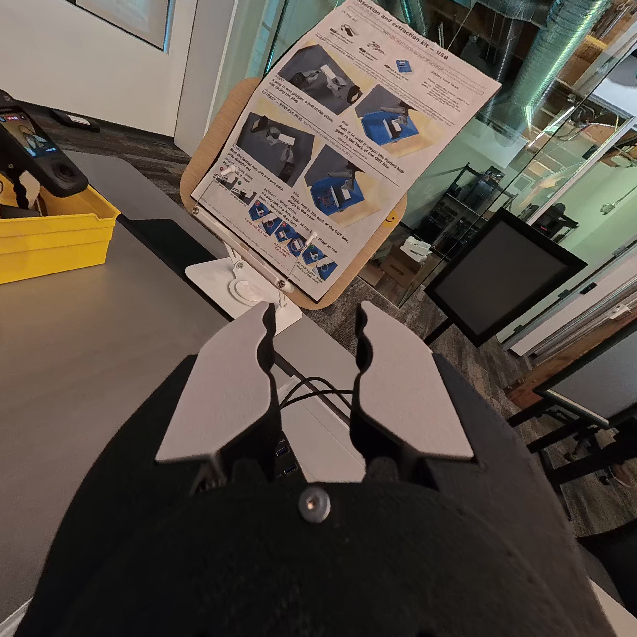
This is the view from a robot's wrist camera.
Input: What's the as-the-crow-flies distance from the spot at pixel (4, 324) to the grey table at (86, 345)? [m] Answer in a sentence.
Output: It's about 0.08 m.
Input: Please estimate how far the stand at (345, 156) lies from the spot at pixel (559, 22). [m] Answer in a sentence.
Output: My estimate is 4.22 m.
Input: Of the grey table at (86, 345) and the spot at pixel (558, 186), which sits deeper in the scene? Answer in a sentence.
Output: I'd go with the spot at pixel (558, 186).
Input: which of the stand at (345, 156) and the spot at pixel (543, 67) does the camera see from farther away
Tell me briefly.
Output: Looks like the spot at pixel (543, 67).
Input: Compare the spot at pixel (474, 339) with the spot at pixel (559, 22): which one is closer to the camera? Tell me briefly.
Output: The spot at pixel (474, 339), it seems.
